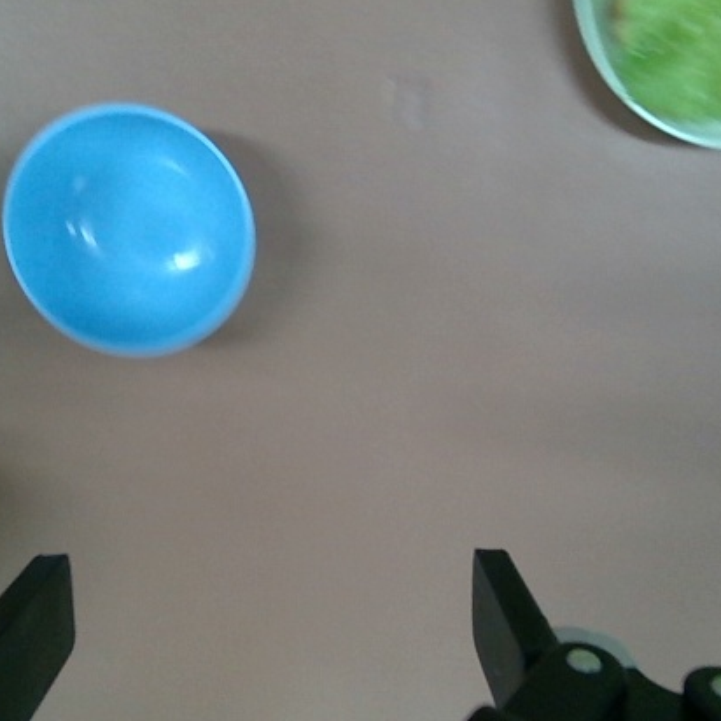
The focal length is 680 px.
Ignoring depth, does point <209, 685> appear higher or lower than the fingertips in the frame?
lower
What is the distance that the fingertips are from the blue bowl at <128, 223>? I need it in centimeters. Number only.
29.0
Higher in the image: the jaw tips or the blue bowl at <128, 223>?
the blue bowl at <128, 223>
